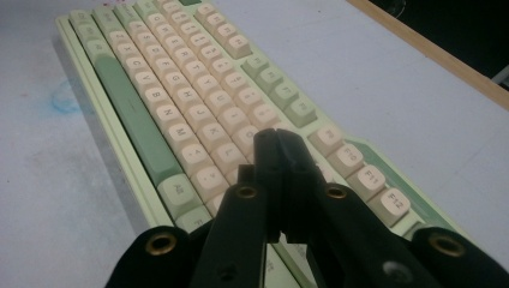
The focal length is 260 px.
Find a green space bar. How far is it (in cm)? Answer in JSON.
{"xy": [156, 155], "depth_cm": 15.6}
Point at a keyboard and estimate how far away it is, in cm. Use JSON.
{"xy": [186, 87], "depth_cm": 19.4}
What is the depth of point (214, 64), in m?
0.207
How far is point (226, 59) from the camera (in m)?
0.211
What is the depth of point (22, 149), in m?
0.172
